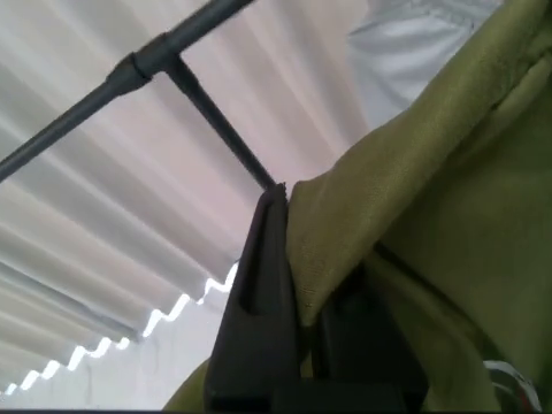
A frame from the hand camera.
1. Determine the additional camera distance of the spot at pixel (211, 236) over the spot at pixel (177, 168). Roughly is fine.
1 foot.
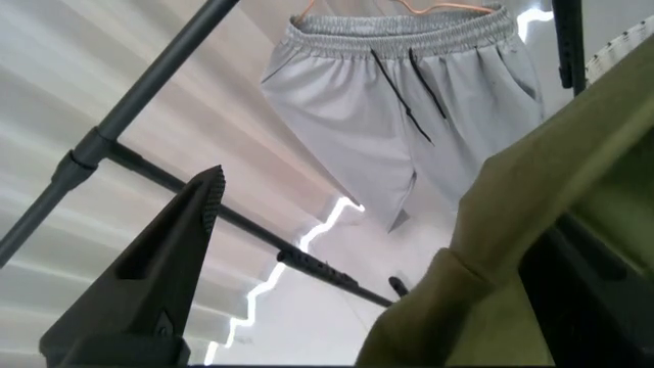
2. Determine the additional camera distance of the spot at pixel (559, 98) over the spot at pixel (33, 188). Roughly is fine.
1 foot.
